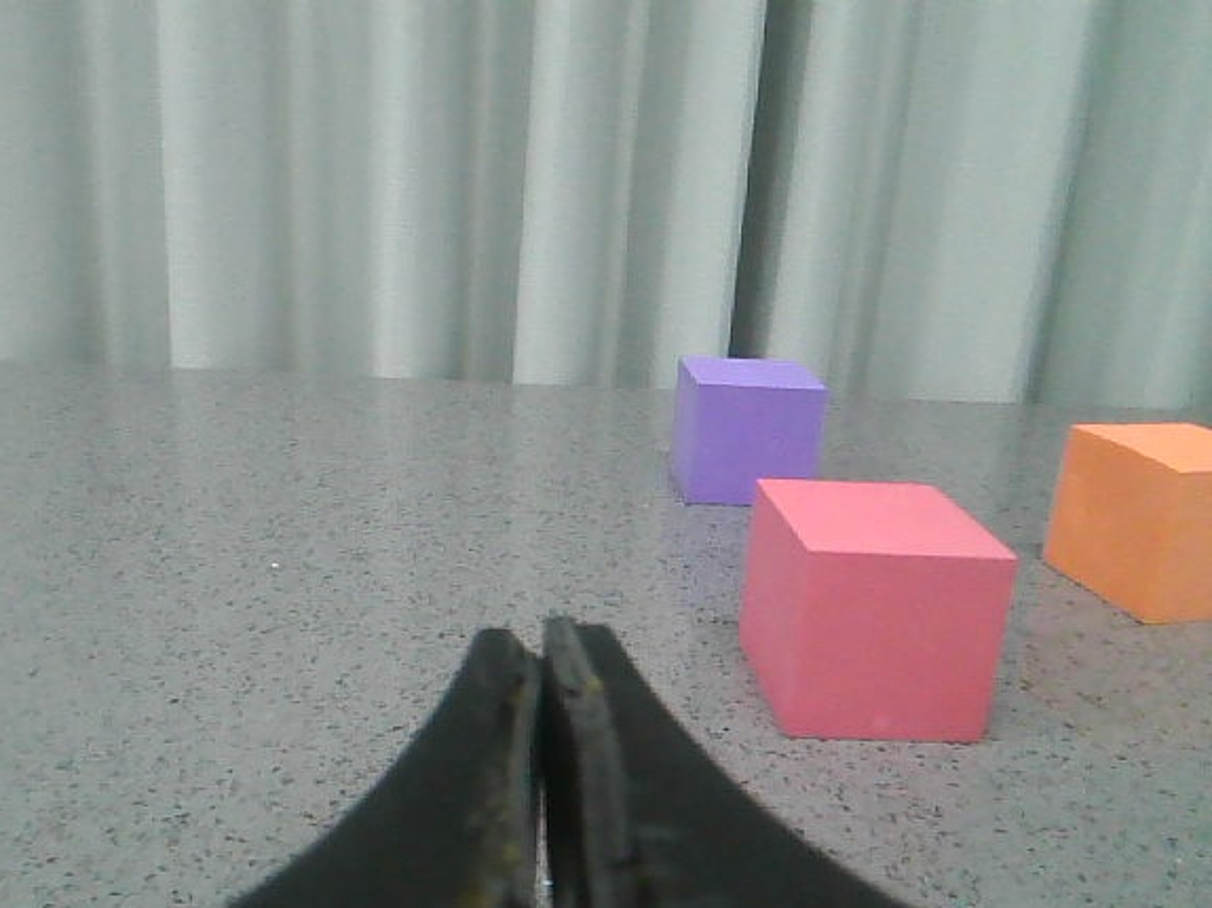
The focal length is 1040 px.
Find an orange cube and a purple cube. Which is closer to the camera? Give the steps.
Orange cube: pixel (1130, 533), depth ≈ 40.2 cm
Purple cube: pixel (750, 412), depth ≈ 47.8 cm
Depths: 40.2 < 47.8
Closer: orange cube
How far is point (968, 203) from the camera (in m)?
0.678
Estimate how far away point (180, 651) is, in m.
0.338
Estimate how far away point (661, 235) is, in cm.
67.4
